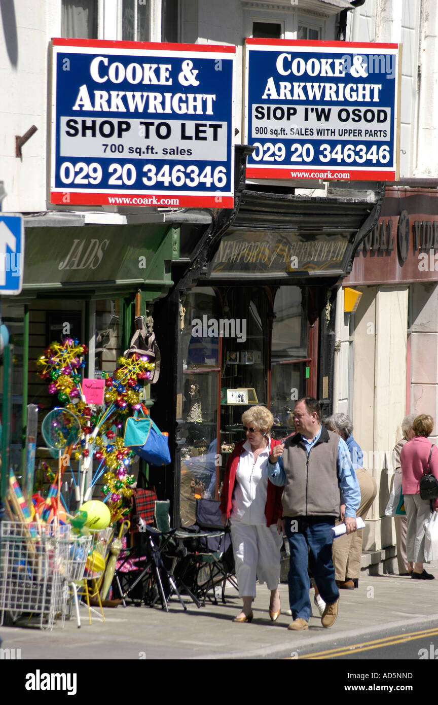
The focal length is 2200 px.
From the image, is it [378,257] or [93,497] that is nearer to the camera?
[93,497]

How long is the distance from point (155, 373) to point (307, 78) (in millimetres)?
3863

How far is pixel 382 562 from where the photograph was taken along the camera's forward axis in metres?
30.7

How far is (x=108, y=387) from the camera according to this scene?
20.7 m

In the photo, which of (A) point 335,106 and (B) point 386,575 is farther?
(B) point 386,575

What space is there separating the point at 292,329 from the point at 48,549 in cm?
1067

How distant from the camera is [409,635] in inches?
756

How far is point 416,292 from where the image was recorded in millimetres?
33844

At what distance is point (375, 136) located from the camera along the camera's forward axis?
2416 cm

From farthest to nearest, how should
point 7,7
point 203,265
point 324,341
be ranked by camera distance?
1. point 324,341
2. point 203,265
3. point 7,7

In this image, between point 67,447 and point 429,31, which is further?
point 429,31

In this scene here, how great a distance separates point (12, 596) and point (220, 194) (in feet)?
15.1

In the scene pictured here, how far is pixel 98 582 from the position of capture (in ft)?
65.4

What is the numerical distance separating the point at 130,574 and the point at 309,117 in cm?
572

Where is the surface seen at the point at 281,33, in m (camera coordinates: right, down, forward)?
(0.74, -3.80, 26.22)

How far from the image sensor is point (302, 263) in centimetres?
2703

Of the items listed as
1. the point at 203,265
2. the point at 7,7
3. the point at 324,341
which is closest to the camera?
the point at 7,7

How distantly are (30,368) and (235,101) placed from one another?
6177 mm

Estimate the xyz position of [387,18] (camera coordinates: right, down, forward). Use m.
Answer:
(2.36, -4.67, 30.83)

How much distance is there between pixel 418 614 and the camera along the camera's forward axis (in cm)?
2125

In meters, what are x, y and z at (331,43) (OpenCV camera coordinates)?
(1.20, -3.30, 23.61)

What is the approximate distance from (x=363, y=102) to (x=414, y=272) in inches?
325

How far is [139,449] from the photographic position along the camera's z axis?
21203 mm
